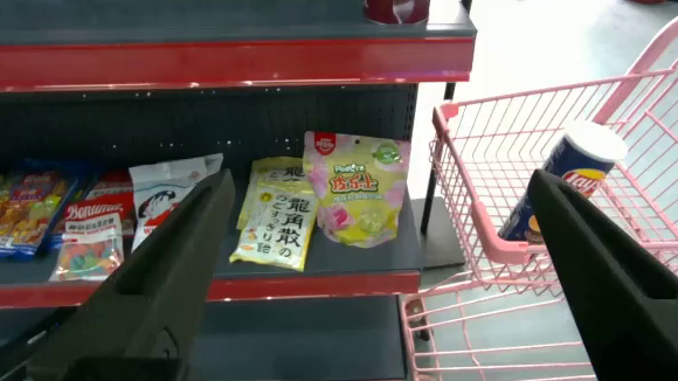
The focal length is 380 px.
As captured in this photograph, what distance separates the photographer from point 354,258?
2.206 ft

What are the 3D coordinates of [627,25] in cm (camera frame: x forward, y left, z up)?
(249.1, -190.2, 109.2)

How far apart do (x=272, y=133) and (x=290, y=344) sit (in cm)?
53.5

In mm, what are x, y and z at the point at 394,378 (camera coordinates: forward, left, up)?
(909, -133, -451)

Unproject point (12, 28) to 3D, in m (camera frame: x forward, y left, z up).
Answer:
(0.379, 0.313, 0.156)

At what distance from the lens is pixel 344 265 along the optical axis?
2.179ft

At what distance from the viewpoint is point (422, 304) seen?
1.016 metres

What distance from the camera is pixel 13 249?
0.671 metres

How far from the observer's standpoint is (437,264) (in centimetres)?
120.4

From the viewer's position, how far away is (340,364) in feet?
3.061

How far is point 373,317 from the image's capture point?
100.3 centimetres

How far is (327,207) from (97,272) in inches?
16.04

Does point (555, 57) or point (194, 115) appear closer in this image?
point (194, 115)

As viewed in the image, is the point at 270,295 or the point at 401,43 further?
the point at 270,295

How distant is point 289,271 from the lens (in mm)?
654

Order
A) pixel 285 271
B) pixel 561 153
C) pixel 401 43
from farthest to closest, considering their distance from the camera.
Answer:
pixel 285 271 > pixel 561 153 > pixel 401 43

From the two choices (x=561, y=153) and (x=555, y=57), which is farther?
(x=555, y=57)

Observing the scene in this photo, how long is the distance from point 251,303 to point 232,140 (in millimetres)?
470

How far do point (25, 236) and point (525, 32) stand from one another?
2728 millimetres

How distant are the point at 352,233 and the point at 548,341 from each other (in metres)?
0.813

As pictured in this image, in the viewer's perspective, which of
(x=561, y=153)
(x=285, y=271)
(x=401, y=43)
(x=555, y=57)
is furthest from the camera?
(x=555, y=57)

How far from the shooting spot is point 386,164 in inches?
23.28

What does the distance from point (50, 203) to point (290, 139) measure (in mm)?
469
